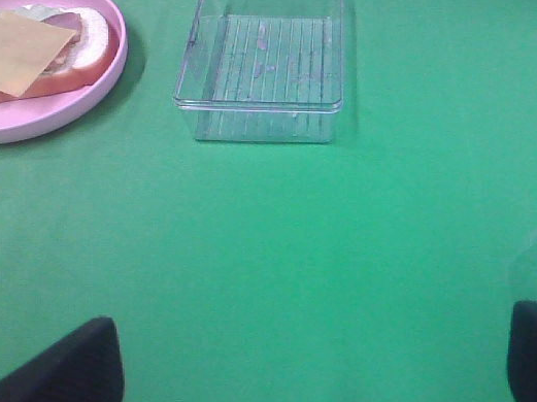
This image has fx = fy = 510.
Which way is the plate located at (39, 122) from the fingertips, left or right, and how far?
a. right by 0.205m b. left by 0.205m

b

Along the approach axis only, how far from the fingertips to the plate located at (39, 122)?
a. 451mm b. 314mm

b

